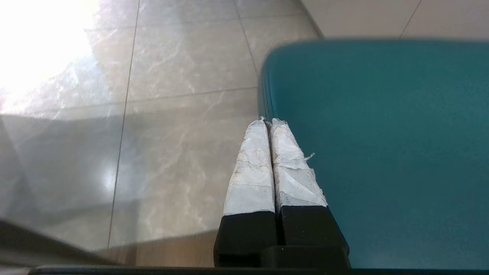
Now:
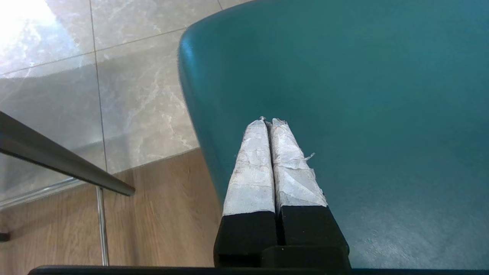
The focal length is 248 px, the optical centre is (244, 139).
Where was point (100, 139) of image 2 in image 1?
[110, 201]
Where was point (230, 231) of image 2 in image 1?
on the gripper
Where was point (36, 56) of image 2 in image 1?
[68, 98]
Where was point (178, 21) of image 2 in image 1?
[213, 84]
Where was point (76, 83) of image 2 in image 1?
[100, 133]
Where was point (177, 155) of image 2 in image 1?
[189, 235]
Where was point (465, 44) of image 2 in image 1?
out of view
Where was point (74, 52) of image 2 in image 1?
[105, 100]
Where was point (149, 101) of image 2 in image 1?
[170, 165]
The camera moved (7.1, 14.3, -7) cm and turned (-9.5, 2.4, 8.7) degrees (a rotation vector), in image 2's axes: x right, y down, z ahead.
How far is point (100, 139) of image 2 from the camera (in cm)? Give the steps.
Match in image 1: (110, 201)
Lens distortion: small
With the camera's turn undone = (110, 201) rotated by (9.5, -2.4, -8.7) degrees = (109, 180)
Parallax in y = 180 - 139 = 41 px
Pixels from centre = 180 - 139 = 41 px
Depth = (focal length * move down - pixels from centre * move ahead) / parallax = (248 * 14.3 - 41 * (-7)) / 41 = (3546.4 - (-287)) / 41 = 3833.4 / 41 = 93.5 cm
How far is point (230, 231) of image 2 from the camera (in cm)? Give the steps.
Match in image 1: it moves with the camera, so can't triangulate
Depth: about 7.5 cm
